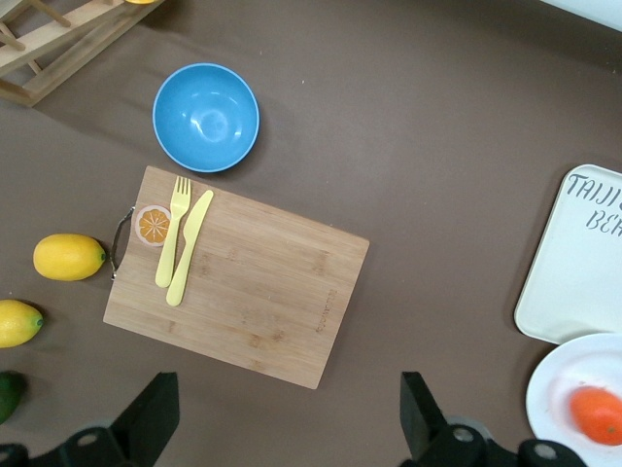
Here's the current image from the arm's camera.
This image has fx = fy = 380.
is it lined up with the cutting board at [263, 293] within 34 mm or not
No.
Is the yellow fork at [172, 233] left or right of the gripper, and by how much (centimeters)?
18.9 cm left.
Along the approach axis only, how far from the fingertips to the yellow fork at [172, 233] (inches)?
14.5 in more.
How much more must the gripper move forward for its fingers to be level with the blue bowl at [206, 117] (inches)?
That'd be 14.7 in.
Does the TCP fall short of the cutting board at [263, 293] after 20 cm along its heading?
Yes.
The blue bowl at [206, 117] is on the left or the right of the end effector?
I'd say left.
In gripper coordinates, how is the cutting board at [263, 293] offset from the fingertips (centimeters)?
You'd move 6.3 cm left, 5.1 cm down and 37.8 cm forward.
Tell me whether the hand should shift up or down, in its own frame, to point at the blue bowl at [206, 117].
For pointing at the blue bowl at [206, 117], the required vertical shift in the gripper's frame is up.
